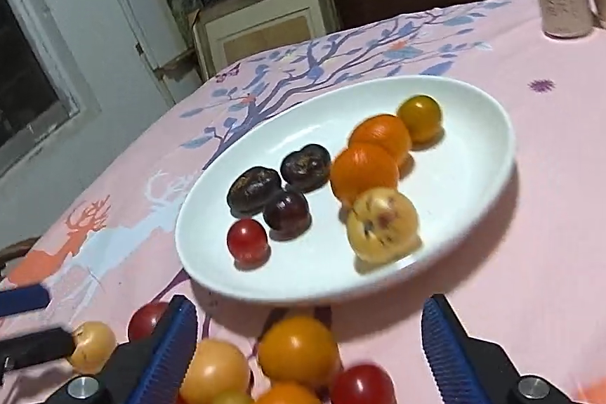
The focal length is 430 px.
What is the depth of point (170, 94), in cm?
168.4
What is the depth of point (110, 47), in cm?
144.1
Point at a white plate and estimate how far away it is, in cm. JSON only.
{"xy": [458, 178], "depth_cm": 28.6}
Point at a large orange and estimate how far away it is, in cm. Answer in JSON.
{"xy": [361, 168], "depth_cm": 27.0}
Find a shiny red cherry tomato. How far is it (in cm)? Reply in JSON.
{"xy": [364, 402], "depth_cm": 16.5}
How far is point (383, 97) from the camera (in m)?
0.389
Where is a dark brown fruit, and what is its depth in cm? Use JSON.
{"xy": [259, 184], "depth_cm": 33.8}
